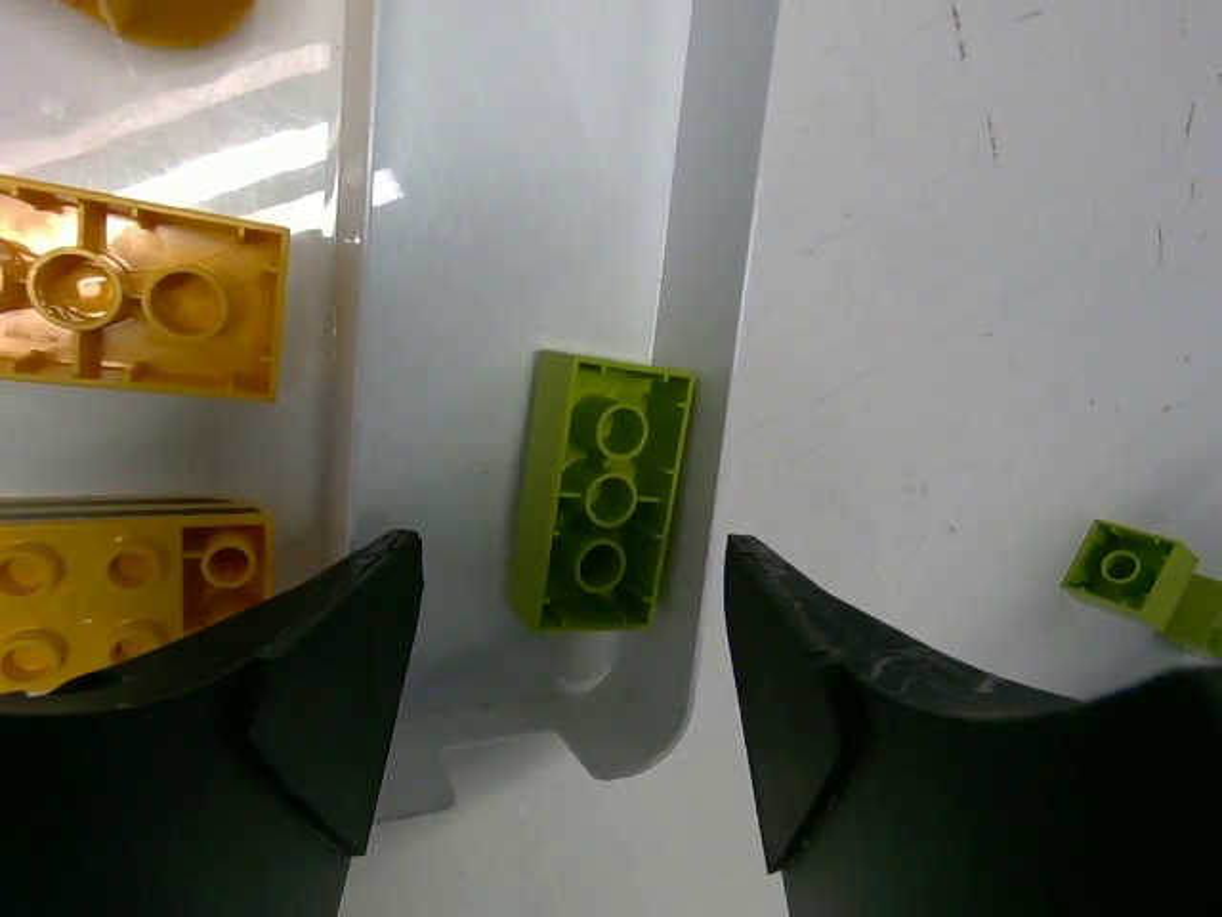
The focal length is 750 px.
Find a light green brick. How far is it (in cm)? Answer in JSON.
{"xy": [600, 493], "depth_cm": 17.8}
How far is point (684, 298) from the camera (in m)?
0.183
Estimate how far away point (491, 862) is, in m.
0.210
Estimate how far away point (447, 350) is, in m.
0.173
